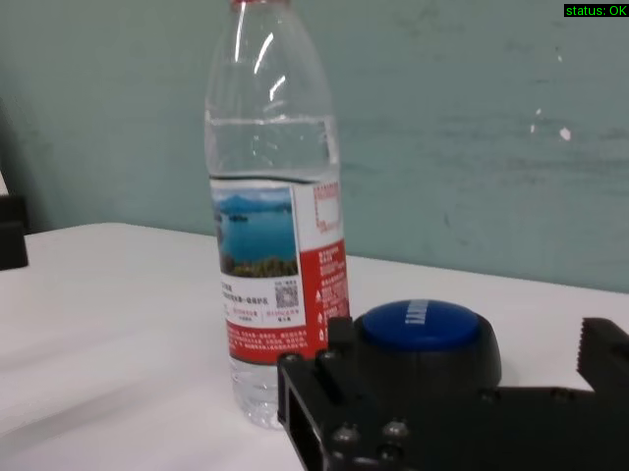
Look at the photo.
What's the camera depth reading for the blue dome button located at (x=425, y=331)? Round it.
around 31 cm

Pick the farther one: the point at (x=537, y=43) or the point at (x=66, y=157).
the point at (x=66, y=157)

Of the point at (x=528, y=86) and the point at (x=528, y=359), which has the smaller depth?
the point at (x=528, y=359)

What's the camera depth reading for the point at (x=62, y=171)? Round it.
around 105 cm

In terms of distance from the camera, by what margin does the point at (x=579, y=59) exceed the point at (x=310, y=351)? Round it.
around 17 cm

